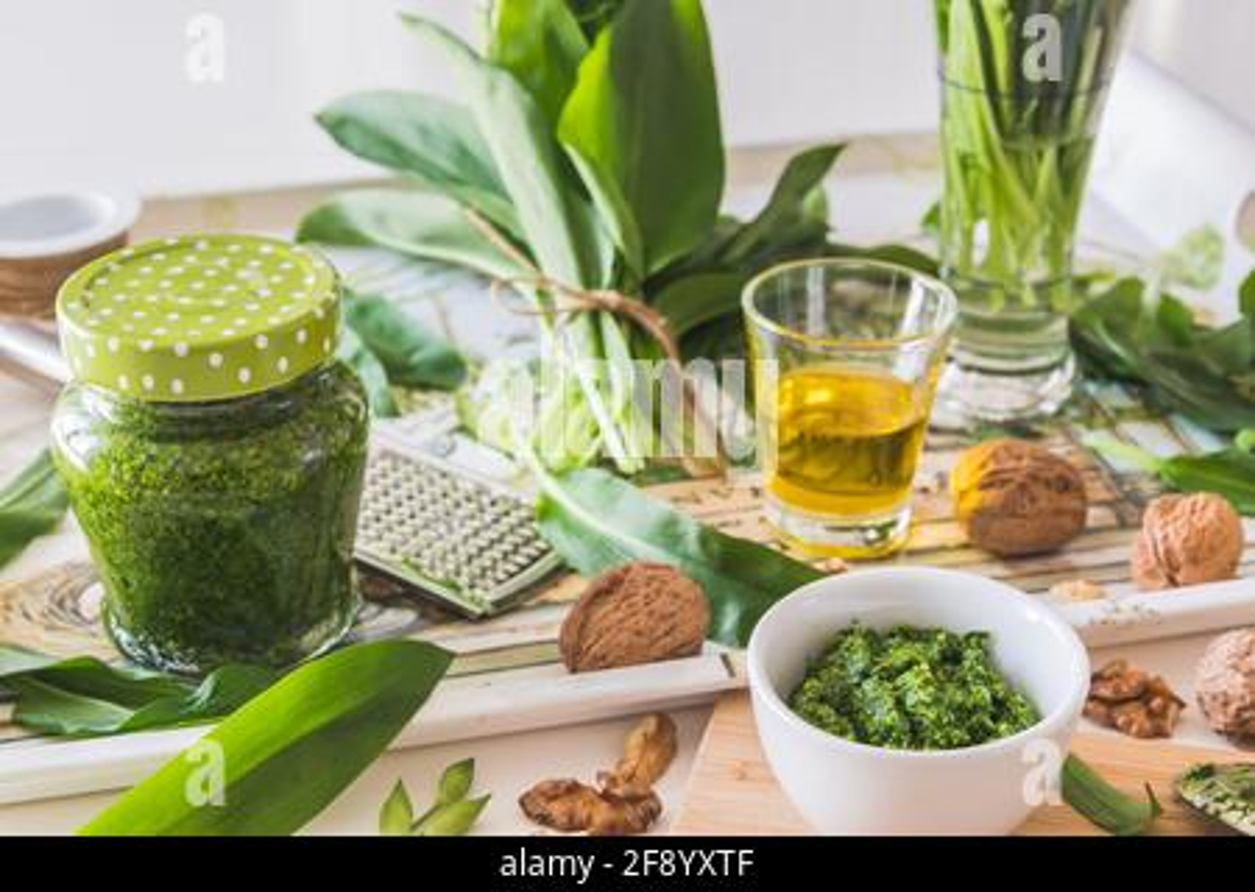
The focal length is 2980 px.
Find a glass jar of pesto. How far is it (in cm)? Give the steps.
Location: (210, 447)
Opposite edges: (188, 241), (238, 659)
Span in the image = sqrt((238 - 188)^2 + (659 - 241)^2) = 421 px
Physical span: about 11.3 cm
Distance from the camera = focal length * physical span / span in the image = 2980 * 11.3 / 421 = 80.0 cm
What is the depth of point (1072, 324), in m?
0.993
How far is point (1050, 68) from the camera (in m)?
0.913
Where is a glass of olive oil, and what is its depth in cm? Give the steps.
Location: (843, 397)
Opposite edges: (838, 553), (852, 260)
Span in the image = sqrt((852 - 838)^2 + (553 - 260)^2) = 293 px
Physical span: about 8.7 cm
Distance from the camera = focal length * physical span / span in the image = 2980 * 8.7 / 293 = 88.5 cm
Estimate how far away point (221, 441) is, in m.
0.791
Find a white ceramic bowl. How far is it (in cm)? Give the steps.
Location: (902, 773)
Opposite edges: (754, 706), (1080, 709)
Span in the image = sqrt((1080 - 754)^2 + (709 - 706)^2) = 326 px
Physical span: about 8.2 cm
Distance from the camera = focal length * physical span / span in the image = 2980 * 8.2 / 326 = 75.0 cm
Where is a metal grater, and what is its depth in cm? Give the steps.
Location: (450, 533)
Opposite edges: (366, 486), (539, 581)
Span in the image = sqrt((539 - 366)^2 + (581 - 486)^2) = 197 px
Physical span: about 5.8 cm
Distance from the camera = focal length * physical span / span in the image = 2980 * 5.8 / 197 = 87.7 cm
